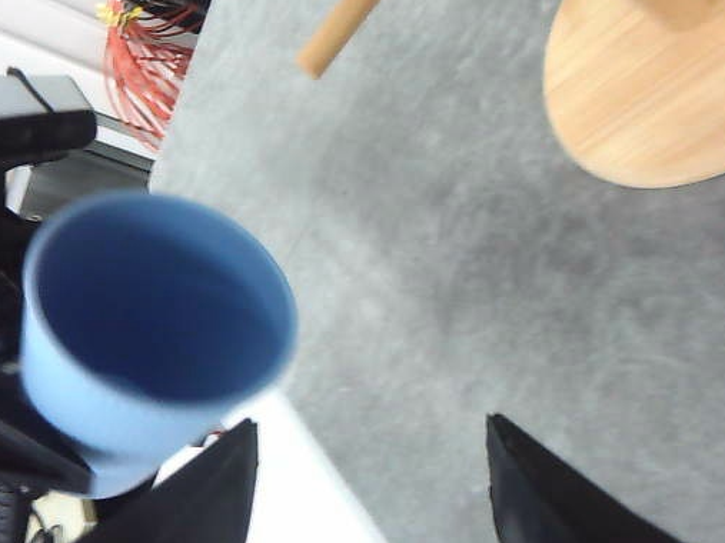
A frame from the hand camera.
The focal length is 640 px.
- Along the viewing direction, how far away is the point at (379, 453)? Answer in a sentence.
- The point at (379, 453) has a depth from the camera of 38.3 centimetres.
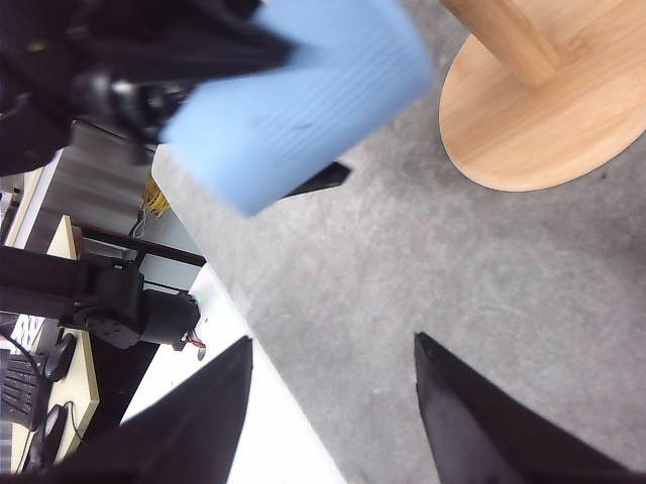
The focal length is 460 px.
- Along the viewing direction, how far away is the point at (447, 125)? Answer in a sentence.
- The point at (447, 125) has a depth from the camera of 33.1 centimetres.
